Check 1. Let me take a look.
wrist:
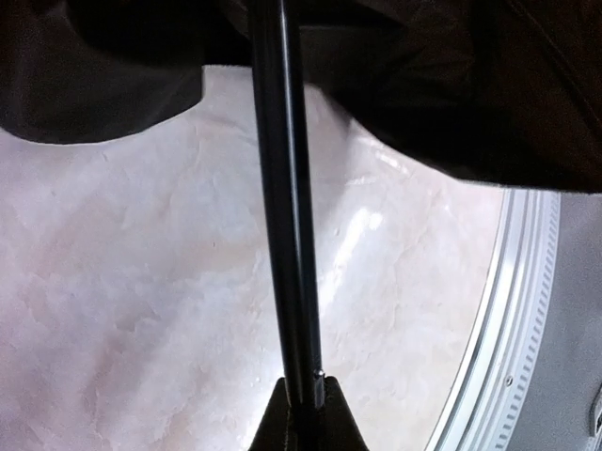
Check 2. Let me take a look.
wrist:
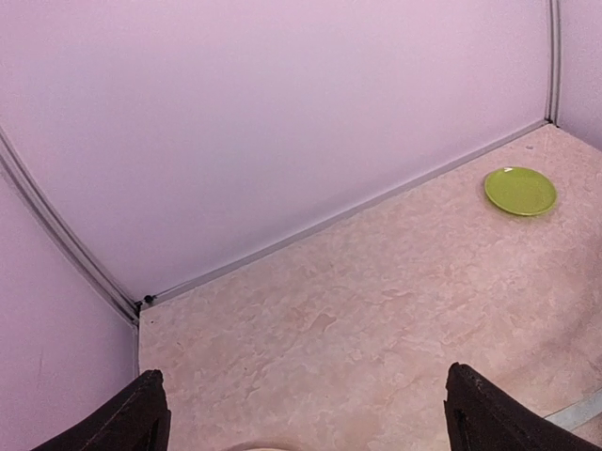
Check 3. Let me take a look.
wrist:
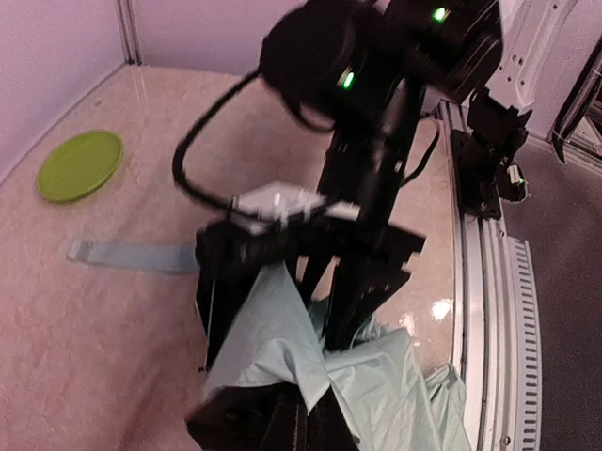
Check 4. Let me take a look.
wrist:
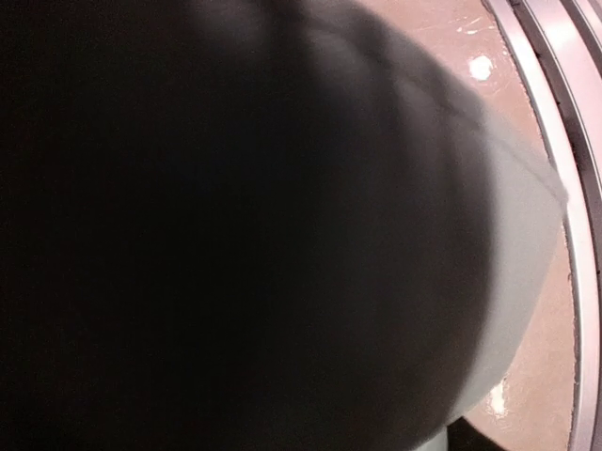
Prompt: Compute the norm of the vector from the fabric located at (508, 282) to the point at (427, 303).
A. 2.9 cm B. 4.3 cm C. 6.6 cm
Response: A

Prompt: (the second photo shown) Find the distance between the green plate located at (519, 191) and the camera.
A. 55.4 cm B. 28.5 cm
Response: A

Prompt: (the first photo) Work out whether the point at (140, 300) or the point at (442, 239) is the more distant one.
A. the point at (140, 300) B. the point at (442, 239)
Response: B

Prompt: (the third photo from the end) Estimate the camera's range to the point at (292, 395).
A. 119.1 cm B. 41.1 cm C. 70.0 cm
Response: B

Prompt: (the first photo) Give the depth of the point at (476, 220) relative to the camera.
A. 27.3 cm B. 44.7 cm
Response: A

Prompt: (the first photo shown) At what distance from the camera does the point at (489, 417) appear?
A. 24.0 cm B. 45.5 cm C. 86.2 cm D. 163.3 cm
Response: A

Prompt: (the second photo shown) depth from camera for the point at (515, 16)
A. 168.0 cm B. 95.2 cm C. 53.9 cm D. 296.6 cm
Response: C

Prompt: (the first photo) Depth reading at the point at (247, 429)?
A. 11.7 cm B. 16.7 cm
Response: B

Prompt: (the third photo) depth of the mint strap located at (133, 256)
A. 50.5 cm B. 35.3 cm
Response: B

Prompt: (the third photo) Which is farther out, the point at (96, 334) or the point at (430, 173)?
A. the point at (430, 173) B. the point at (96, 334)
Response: A

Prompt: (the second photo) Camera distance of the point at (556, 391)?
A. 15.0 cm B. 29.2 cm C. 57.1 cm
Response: B

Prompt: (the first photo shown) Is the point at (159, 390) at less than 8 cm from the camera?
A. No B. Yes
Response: A

